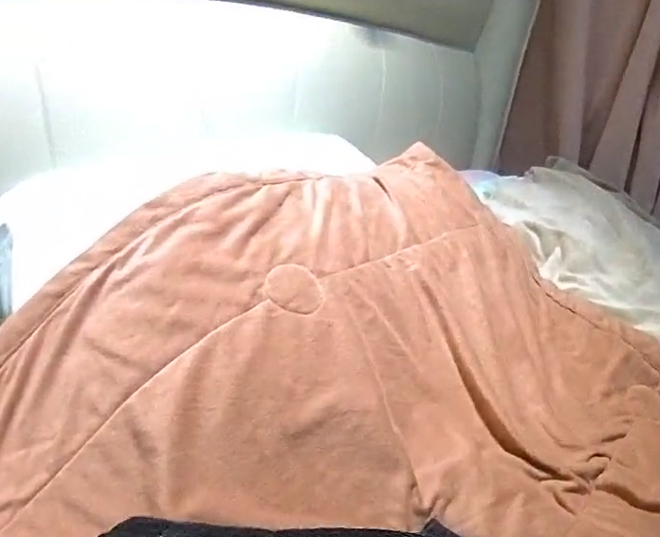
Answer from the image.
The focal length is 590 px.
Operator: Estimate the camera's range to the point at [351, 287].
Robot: 52.8 cm
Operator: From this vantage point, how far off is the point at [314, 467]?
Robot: 40.8 cm
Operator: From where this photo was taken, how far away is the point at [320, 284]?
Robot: 50.6 cm
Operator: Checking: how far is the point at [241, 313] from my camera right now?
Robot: 45.1 cm
